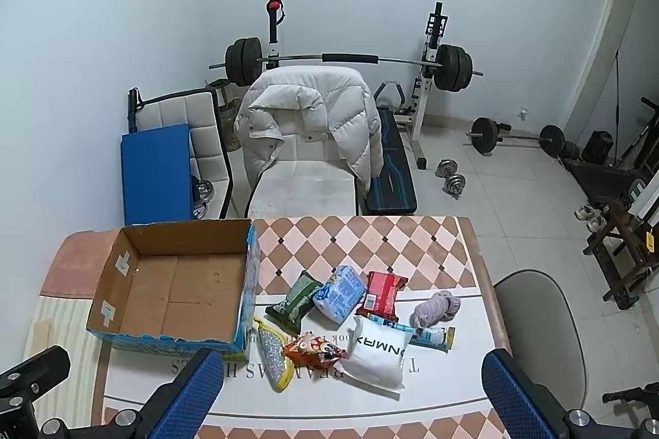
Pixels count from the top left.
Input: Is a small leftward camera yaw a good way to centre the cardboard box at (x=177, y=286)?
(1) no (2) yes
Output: (2) yes
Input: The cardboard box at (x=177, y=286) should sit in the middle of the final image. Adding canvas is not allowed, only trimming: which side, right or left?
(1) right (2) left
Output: (1) right
